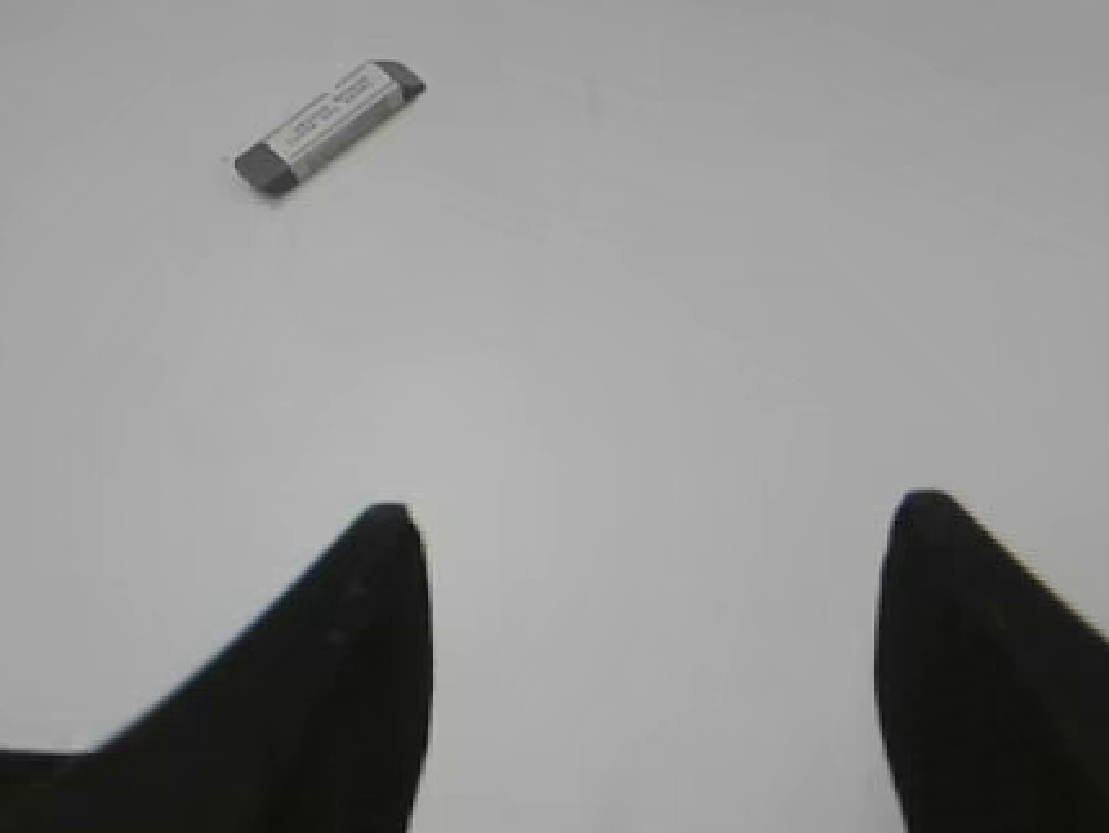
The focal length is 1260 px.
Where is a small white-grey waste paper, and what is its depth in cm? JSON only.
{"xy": [382, 86], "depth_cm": 40.3}
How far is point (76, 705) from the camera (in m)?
0.33
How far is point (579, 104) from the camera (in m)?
0.41
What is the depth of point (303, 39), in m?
0.42
